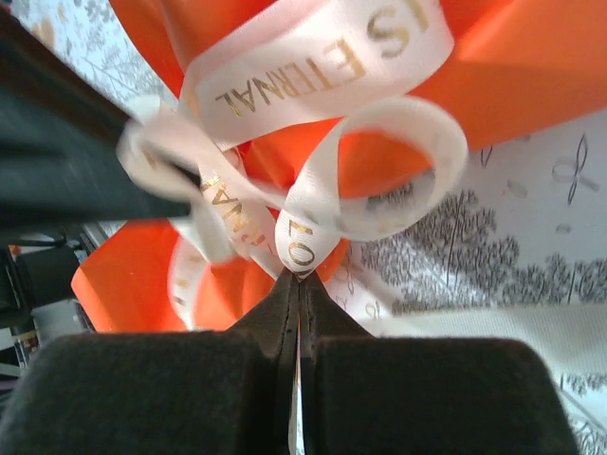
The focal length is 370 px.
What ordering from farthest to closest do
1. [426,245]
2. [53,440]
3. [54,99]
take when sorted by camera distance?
[426,245]
[54,99]
[53,440]

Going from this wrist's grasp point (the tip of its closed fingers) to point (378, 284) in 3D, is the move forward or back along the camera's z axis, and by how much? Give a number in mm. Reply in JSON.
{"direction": "forward", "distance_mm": 28}

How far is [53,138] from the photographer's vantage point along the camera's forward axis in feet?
0.302

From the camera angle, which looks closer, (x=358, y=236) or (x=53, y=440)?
(x=53, y=440)

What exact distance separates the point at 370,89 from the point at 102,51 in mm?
322

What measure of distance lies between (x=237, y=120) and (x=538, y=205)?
10.6 centimetres

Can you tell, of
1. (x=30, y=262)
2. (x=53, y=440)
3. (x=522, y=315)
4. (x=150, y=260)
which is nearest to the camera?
(x=53, y=440)

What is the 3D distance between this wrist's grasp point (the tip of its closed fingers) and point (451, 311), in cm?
6.5

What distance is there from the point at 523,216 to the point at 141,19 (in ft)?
0.537

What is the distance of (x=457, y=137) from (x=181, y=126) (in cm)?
7.8

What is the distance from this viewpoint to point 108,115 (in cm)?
9.9

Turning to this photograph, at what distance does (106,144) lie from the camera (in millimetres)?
94

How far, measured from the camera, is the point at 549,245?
0.127 metres

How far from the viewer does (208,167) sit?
4.60 inches

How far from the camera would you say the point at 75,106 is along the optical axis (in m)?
0.093

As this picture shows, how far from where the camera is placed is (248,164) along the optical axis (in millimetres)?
133

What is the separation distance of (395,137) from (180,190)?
62 mm

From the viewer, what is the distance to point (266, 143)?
4.88 inches

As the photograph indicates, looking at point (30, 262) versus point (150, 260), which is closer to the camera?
point (150, 260)

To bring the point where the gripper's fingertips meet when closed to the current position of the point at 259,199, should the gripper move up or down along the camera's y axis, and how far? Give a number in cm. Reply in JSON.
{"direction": "up", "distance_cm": 2.8}

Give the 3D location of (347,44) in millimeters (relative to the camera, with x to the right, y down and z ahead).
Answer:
(10, -44, 90)

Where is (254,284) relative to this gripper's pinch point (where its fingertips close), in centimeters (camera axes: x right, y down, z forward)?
(-1.9, 0.5, 0.4)

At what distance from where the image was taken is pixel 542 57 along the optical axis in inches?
3.67

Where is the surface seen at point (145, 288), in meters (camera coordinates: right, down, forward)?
(-0.081, 0.032, 0.188)

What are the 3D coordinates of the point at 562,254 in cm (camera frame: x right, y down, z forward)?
(8.7, 1.0, 12.5)

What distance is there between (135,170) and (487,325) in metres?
0.138

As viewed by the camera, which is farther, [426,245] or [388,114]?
[426,245]
